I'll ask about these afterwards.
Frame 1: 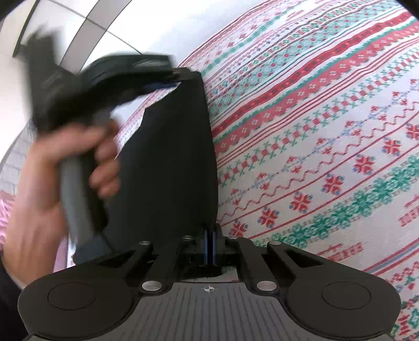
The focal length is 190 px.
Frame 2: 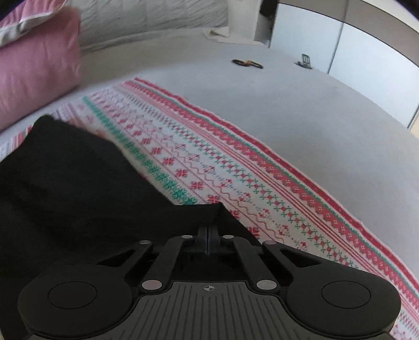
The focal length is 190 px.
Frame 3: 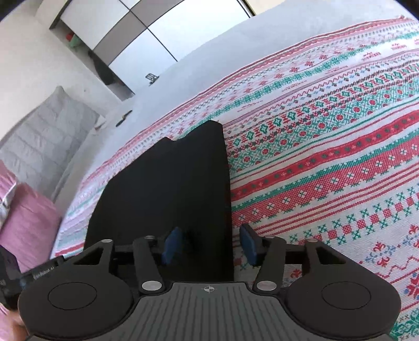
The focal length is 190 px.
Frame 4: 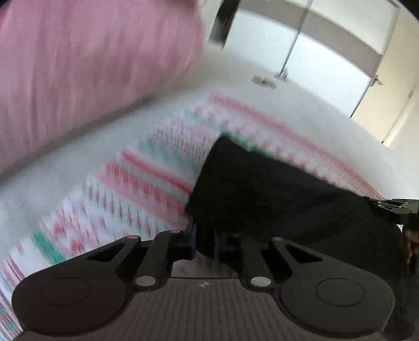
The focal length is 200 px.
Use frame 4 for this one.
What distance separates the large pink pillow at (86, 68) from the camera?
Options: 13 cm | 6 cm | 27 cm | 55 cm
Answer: 13 cm
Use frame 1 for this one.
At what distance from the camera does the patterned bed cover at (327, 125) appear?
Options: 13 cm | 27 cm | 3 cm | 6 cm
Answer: 13 cm
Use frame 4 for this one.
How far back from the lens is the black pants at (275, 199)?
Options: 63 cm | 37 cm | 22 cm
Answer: 22 cm
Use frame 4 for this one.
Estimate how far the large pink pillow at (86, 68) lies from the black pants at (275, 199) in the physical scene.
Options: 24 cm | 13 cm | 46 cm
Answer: 24 cm
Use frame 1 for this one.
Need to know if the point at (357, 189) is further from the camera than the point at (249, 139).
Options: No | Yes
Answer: No
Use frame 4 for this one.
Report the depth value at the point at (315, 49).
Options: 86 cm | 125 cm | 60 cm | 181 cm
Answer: 125 cm
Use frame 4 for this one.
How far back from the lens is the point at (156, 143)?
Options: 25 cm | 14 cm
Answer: 25 cm
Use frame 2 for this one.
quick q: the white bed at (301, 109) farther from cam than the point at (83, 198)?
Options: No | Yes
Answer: Yes
